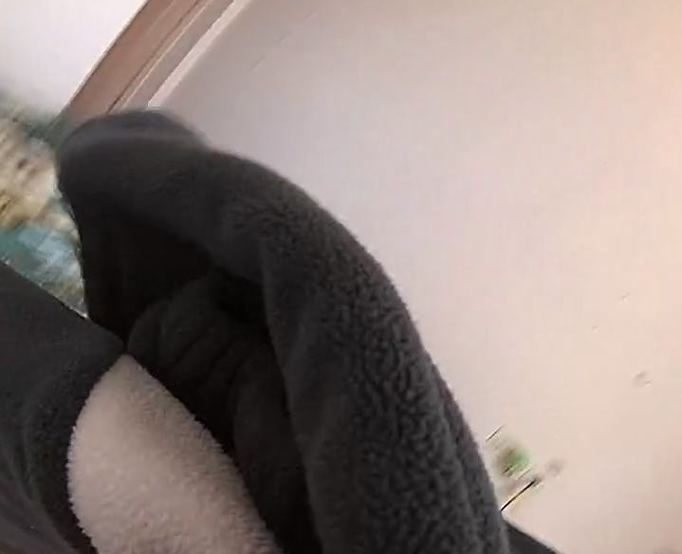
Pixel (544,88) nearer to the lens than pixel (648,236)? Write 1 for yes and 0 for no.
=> 0
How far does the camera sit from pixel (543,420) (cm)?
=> 165 cm
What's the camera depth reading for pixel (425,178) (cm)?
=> 220 cm
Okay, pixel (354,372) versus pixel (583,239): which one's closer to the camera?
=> pixel (354,372)
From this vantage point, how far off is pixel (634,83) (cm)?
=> 171 cm
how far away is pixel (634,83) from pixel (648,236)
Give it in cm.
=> 53 cm
